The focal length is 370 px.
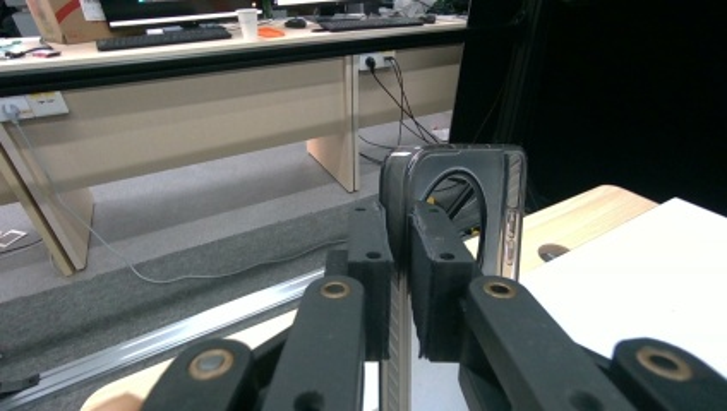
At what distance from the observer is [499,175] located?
0.131 meters

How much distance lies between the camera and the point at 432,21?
1601mm

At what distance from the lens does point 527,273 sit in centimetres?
44.4

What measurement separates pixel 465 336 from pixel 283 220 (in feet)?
5.491

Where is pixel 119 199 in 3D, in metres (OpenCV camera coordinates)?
(-1.248, -0.034, 1.889)

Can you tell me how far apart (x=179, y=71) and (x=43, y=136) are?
69.9 centimetres

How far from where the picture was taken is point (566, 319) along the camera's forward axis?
1.268ft

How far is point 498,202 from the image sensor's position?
134 mm

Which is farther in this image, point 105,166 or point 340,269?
point 105,166

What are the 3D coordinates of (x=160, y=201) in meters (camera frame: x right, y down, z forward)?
(-1.019, -0.025, 1.859)

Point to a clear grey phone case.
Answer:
(482, 194)

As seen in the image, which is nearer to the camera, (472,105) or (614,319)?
(614,319)

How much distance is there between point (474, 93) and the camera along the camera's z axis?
4.732 ft

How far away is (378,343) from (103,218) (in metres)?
2.074

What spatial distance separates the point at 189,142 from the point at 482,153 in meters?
1.495

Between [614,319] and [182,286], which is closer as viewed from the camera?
[614,319]

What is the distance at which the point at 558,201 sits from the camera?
1408mm

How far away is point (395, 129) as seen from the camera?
249.3 cm
